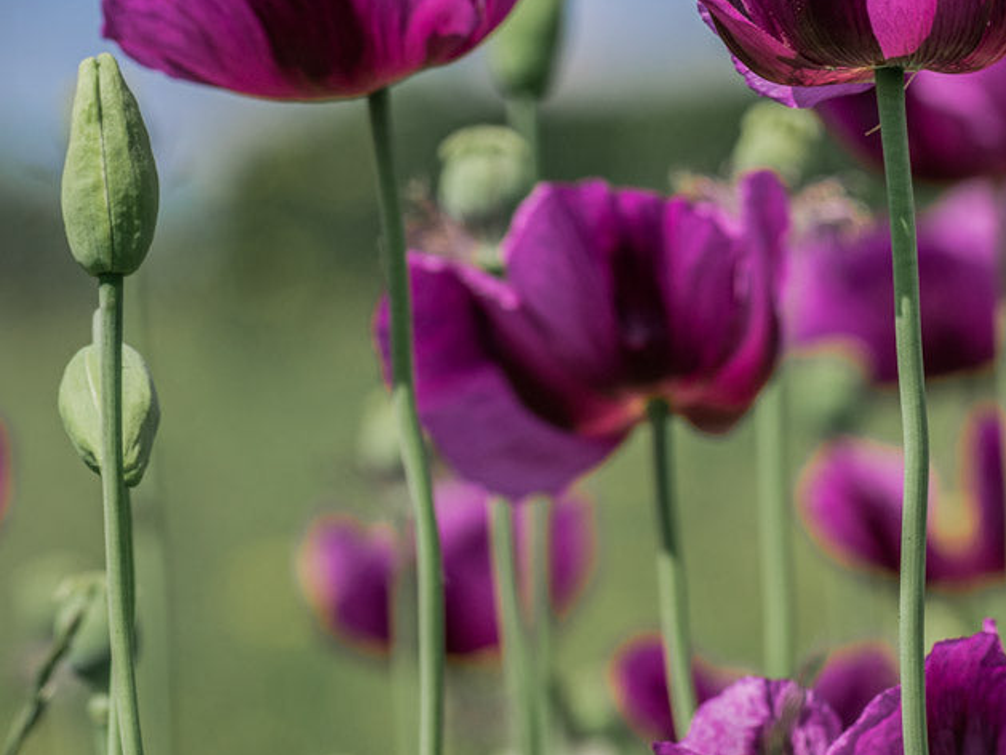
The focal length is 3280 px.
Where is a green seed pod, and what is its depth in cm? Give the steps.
Pixel: (107, 175)
Edge pixels: (103, 55), (112, 275)
Size in pixels = √((112 − 103)² + (275 − 55)²) = 220 px
True size ≈ 3.7 cm
Depth = focal length × true size ÷ size in pixels = 3280 × 3.7 ÷ 220 = 55.2 cm
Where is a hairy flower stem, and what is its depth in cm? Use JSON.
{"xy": [418, 485], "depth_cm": 58.9}
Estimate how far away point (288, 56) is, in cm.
61.7
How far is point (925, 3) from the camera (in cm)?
53.4
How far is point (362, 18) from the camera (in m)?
0.614
